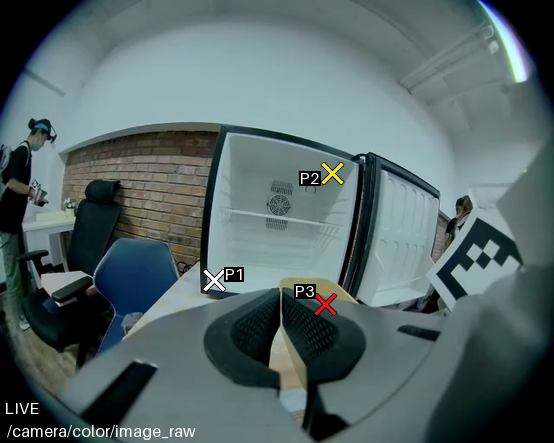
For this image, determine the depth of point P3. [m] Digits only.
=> 0.061
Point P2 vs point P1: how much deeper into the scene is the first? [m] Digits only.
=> 0.079
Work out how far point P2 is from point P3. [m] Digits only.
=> 0.443
